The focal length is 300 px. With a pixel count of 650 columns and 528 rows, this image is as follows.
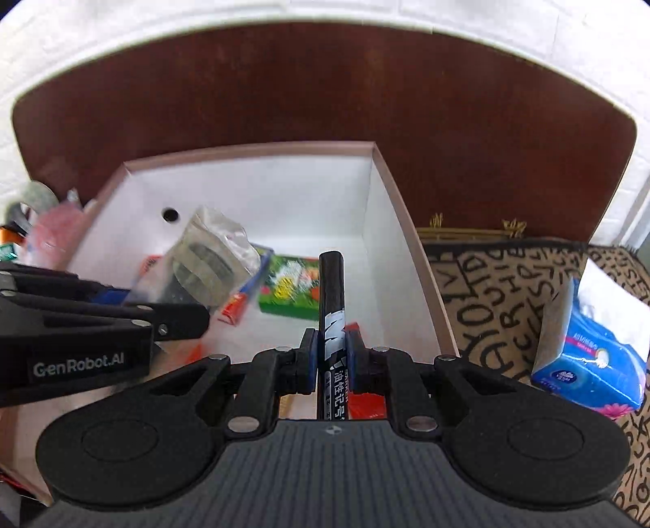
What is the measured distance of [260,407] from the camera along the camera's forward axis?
62 millimetres

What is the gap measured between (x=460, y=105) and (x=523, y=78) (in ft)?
0.26

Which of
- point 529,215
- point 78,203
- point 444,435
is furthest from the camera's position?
point 529,215

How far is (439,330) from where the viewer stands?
0.15 meters

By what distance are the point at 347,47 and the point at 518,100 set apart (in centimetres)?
17.8

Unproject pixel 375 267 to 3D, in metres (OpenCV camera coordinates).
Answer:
(0.039, 0.004, 0.281)

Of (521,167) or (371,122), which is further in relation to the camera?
(521,167)

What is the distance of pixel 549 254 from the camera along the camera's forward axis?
1.112 feet

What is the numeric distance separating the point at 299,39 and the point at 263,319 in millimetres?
246

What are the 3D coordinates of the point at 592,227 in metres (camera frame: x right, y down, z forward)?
(0.426, -0.057, 0.362)

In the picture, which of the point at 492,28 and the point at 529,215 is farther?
the point at 529,215

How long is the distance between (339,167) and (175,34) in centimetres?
19.9

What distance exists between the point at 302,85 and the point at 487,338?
0.29 metres

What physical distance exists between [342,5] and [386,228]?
0.670 feet

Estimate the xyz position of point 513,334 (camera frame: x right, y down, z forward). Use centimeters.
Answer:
(18.2, 7.3, 26.3)

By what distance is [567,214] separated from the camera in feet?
1.12

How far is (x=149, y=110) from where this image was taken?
0.22 meters

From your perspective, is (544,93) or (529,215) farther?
(529,215)

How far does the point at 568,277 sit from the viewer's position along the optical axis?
1.033 feet

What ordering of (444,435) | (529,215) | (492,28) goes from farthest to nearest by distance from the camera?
1. (529,215)
2. (492,28)
3. (444,435)

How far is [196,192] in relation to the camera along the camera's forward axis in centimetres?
27.8

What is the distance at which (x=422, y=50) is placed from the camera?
0.20 m

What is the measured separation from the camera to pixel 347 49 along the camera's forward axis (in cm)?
20.5
